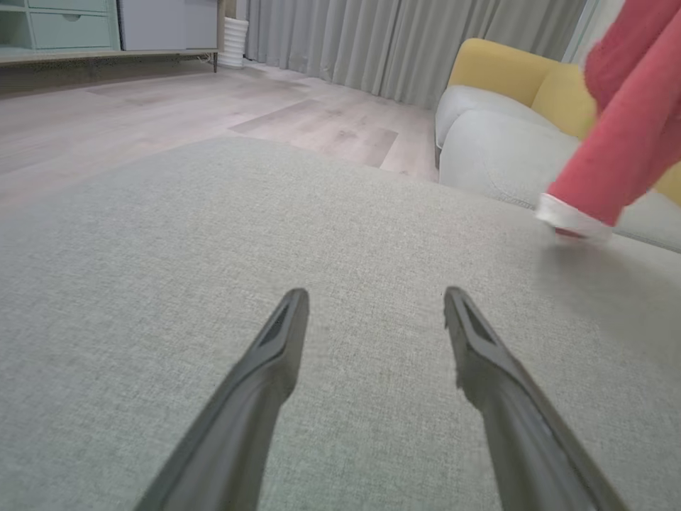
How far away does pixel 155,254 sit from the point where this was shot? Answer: about 23.7 centimetres
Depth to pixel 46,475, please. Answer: about 13.7 centimetres
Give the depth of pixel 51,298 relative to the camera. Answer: about 20.1 centimetres
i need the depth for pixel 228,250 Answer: about 24.8 centimetres
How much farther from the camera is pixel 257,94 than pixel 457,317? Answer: about 227.6 centimetres
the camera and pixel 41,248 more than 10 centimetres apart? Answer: yes
